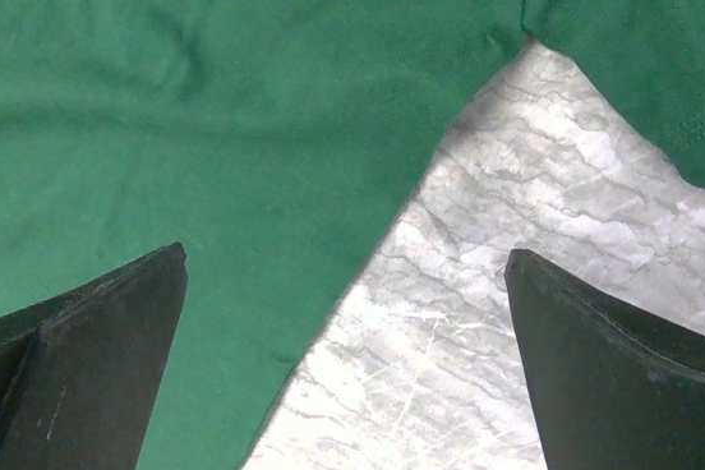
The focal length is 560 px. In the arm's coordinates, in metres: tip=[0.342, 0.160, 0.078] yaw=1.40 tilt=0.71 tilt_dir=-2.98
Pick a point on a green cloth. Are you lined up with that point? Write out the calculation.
Green cloth: pixel (133, 69)
Where the gripper would land if it went straight down: (396, 205)
Offset right in the image ≈ -0.106 m
Offset up in the image ≈ 0.051 m
Image right, in the arm's axes = (cos(yaw), sin(yaw)) = (cos(1.40), sin(1.40)) = (0.170, 0.985)
Image up, in the arm's axes = (-sin(yaw), cos(yaw)) = (-0.985, 0.170)
Move = offset right × image right + offset up × image up = -0.106 × (0.170, 0.985) + 0.051 × (-0.985, 0.170) = (-0.068, -0.096) m
Target = tip + move = (0.342, 0.160) + (-0.068, -0.096) = (0.274, 0.064) m
Distance to move = √((-0.068)² + (-0.096)²) = 0.118 m
Lined up (within 0.02 m)? 0.118 ≥ 0.02, so no
